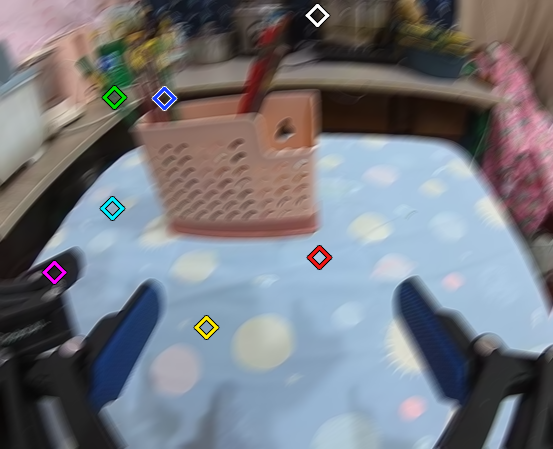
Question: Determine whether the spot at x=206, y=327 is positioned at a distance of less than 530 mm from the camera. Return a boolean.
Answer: true

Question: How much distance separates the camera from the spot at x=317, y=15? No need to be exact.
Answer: 770 mm

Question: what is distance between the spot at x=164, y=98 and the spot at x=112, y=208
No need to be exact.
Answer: 208 mm

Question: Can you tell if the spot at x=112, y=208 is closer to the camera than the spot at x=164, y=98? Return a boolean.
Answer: false

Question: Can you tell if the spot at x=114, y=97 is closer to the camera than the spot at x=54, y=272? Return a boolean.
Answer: false

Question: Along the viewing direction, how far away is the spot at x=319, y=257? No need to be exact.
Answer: 302 mm

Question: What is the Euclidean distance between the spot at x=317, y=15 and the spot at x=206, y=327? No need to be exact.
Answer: 962 mm

